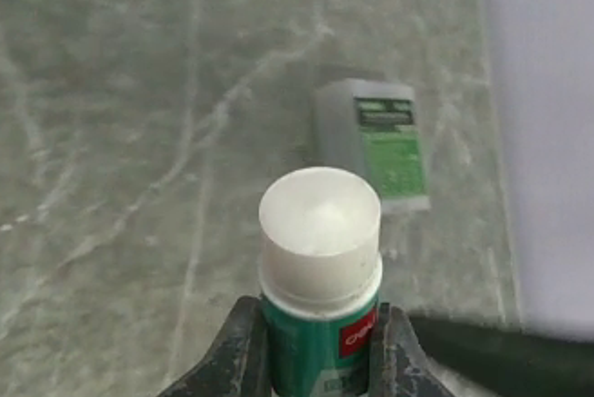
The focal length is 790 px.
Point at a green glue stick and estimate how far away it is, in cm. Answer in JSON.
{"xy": [321, 265], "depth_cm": 11.3}
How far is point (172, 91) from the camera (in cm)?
52.5
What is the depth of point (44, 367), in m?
0.438
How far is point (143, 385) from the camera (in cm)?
48.5
